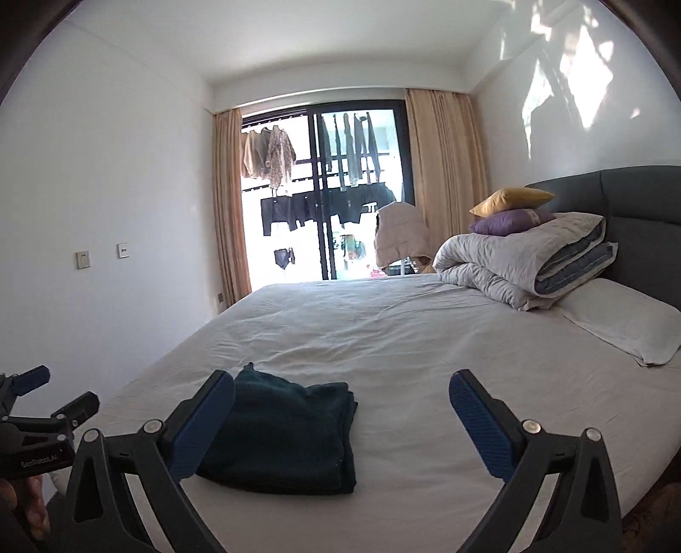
Which is closer: the folded grey duvet at (x=523, y=264), the purple cushion at (x=510, y=221)?
Answer: the folded grey duvet
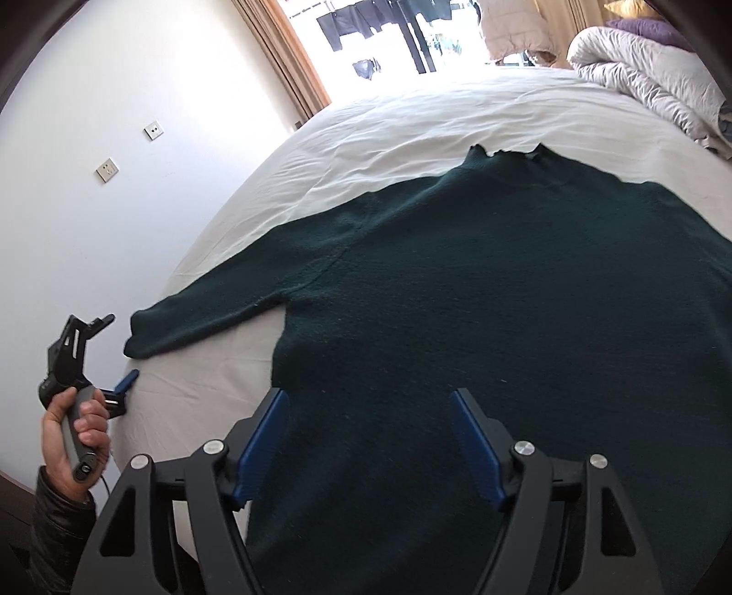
Which is closer: the dark green sweater at (x=503, y=297), the surface at (x=491, y=479)?
Answer: the surface at (x=491, y=479)
